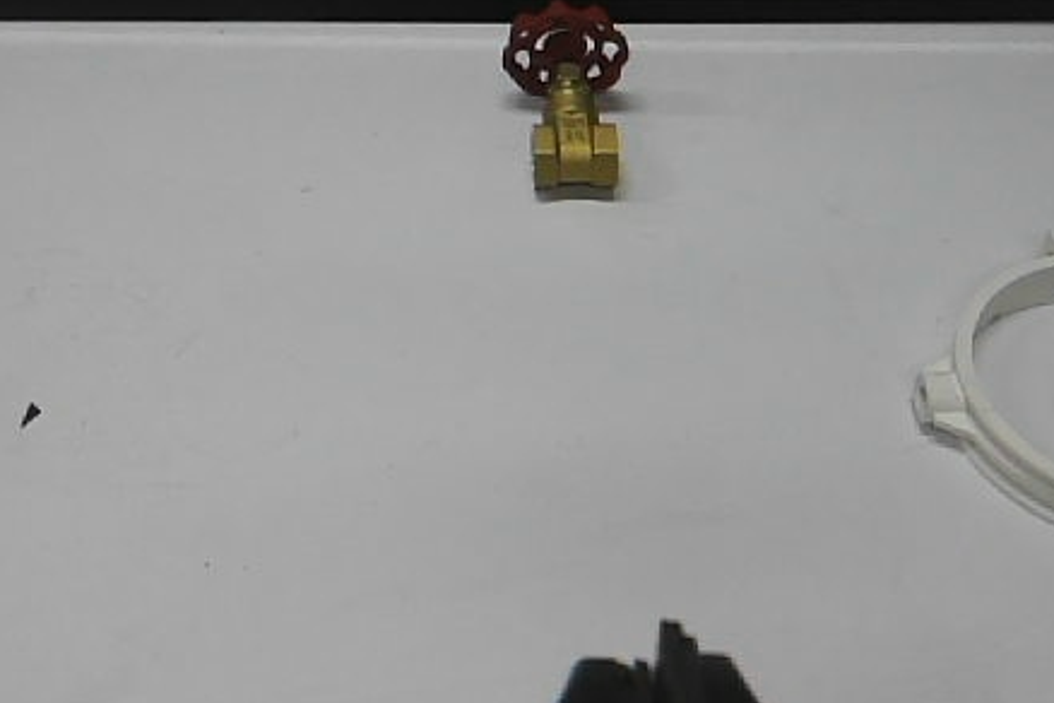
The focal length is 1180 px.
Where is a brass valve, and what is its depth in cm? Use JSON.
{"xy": [564, 54], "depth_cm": 49.3}
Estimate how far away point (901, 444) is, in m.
0.412
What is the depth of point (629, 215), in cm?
47.7
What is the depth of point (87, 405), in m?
0.399
